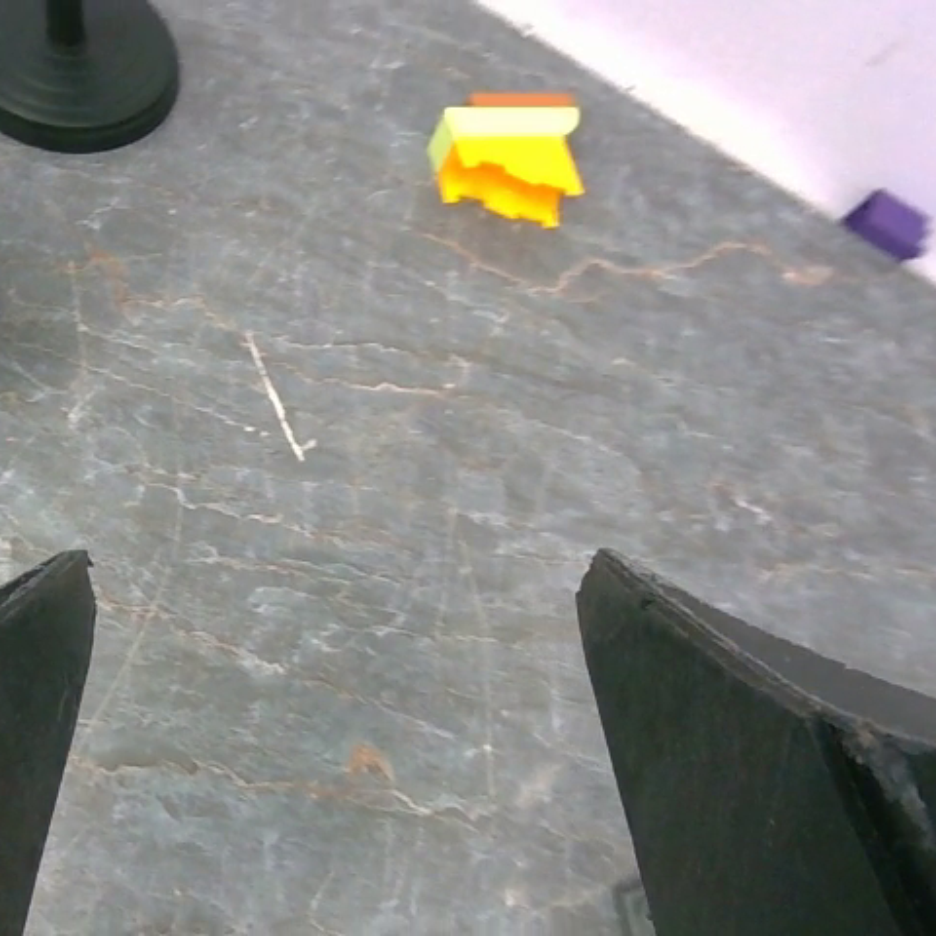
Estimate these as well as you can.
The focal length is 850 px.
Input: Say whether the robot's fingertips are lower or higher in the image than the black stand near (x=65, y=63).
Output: lower
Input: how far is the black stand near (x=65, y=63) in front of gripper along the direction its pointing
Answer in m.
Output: approximately 0.338 metres
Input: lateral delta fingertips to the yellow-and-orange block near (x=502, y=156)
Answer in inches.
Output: right by 3.3 inches
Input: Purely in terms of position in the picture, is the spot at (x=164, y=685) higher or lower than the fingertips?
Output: lower
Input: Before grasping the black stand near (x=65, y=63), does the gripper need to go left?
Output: yes
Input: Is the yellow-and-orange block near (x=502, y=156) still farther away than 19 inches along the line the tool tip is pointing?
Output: no
